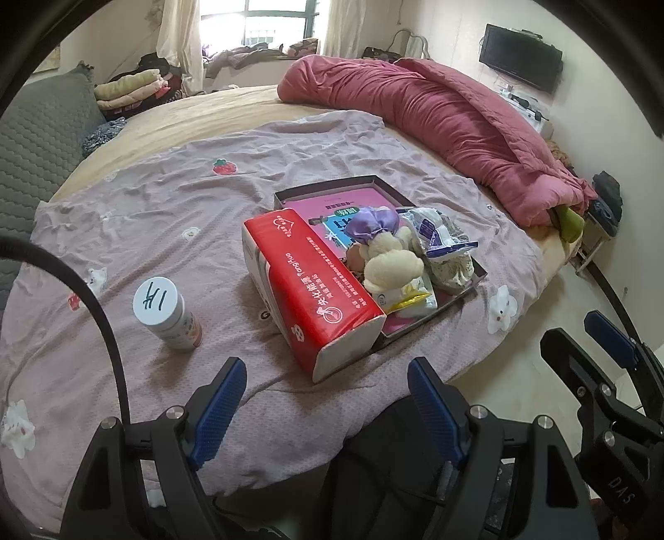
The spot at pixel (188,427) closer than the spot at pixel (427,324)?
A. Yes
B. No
A
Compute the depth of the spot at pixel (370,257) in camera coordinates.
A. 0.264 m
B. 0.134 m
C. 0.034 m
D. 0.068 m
A
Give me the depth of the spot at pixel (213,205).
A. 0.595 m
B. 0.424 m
B
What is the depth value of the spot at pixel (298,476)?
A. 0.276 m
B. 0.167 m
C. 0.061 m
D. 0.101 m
A
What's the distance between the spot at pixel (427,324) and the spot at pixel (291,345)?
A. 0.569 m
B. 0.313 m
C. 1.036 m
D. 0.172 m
D
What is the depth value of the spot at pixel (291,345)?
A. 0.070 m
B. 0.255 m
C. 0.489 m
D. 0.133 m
B
